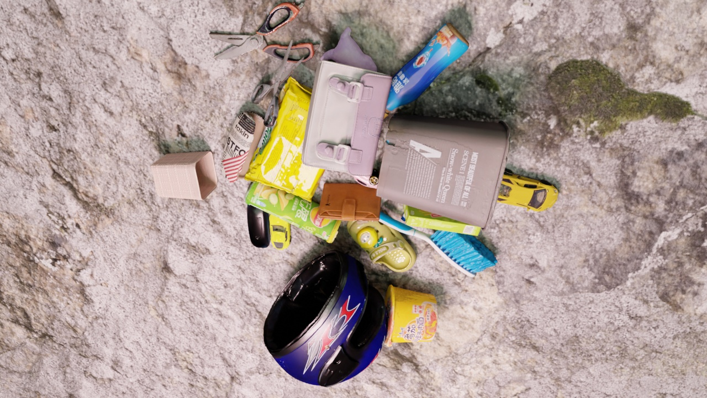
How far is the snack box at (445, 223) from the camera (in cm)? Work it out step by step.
Edges: (403, 213), (477, 235)
True size across the line of sight ≈ 16.6 cm
Size in pixels = √((477 − 403)² + (235 − 213)²) = 77 px
Focal length ≈ 510 px
Depth = focal length × true size / size in pixels = 510 × 16.6 / 77 = 109.9 cm
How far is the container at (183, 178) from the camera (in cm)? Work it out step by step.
Edges: (152, 175), (216, 175)
True size across the line of sight ≈ 14.3 cm
Size in pixels = 216 − 152 = 64 px
Depth = focal length × true size / size in pixels = 510 × 14.3 / 64 = 114.0 cm
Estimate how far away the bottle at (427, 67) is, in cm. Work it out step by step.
Edges: (386, 112), (462, 35)
True size across the line of sight ≈ 20.8 cm
Size in pixels = √((462 − 386)² + (112 − 35)²) = 108 px
Depth = focal length × true size / size in pixels = 510 × 20.8 / 108 = 98.2 cm
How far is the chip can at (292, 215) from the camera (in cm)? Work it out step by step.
Edges: (248, 188), (338, 230)
True size across the line of sight ≈ 22.2 cm
Size in pixels = √((338 − 248)² + (230 − 188)²) = 99 px
Depth = focal length × true size / size in pixels = 510 × 22.2 / 99 = 114.4 cm
